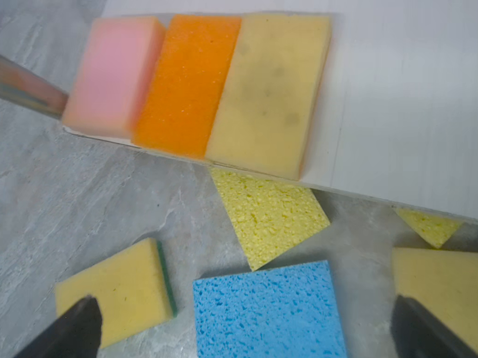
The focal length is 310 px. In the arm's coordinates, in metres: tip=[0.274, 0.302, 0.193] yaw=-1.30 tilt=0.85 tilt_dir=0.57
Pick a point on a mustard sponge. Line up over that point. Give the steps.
Mustard sponge: pixel (274, 212)
Going straight down, the gripper lands at: (319, 279)
Offset right in the picture: about -0.036 m
Offset up in the picture: about 0.050 m
Picture right, in the arm's axes = (cos(yaw), sin(yaw)) = (cos(-1.30), sin(-1.30)) = (0.267, -0.964)
Picture up, in the arm's axes = (-sin(yaw), cos(yaw)) = (0.964, 0.267)
Move = offset right * picture right + offset up * picture up = -0.036 * (0.267, -0.964) + 0.050 * (0.964, 0.267) = (0.039, 0.048) m
Goal = tip + move = (0.274, 0.302) + (0.039, 0.048) = (0.313, 0.350) m
Length of the move = sqrt(0.039^2 + 0.048^2) = 0.062 m
Lined up before moving (within 0.02 m)? 0.062 >= 0.02, so no
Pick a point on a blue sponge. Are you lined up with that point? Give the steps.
Blue sponge: pixel (267, 319)
Going straight down, the gripper lands at: (319, 279)
Offset right in the picture: about -0.042 m
Offset up in the picture: about -0.029 m
Picture right, in the arm's axes = (cos(yaw), sin(yaw)) = (cos(-1.30), sin(-1.30)) = (0.267, -0.964)
Picture up, in the arm's axes = (-sin(yaw), cos(yaw)) = (0.964, 0.267)
Move = offset right * picture right + offset up * picture up = -0.042 * (0.267, -0.964) + (-0.029) * (0.964, 0.267) = (-0.039, 0.033) m
Goal = tip + move = (0.274, 0.302) + (-0.039, 0.033) = (0.235, 0.335) m
Length of the move = sqrt((-0.039)^2 + 0.033^2) = 0.051 m
Lined up (within 0.02 m)? 0.051 >= 0.02, so no
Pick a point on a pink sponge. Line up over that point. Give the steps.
Pink sponge: pixel (116, 69)
Going straight down, the gripper lands at: (319, 279)
Offset right in the picture: about -0.152 m
Offset up in the picture: about 0.158 m
Picture right, in the arm's axes = (cos(yaw), sin(yaw)) = (cos(-1.30), sin(-1.30)) = (0.267, -0.964)
Picture up, in the arm's axes = (-sin(yaw), cos(yaw)) = (0.964, 0.267)
Move = offset right * picture right + offset up * picture up = -0.152 * (0.267, -0.964) + 0.158 * (0.964, 0.267) = (0.112, 0.189) m
Goal = tip + move = (0.274, 0.302) + (0.112, 0.189) = (0.386, 0.491) m
Length of the move = sqrt(0.112^2 + 0.189^2) = 0.220 m
Lined up before moving (within 0.02 m)? 0.220 >= 0.02, so no
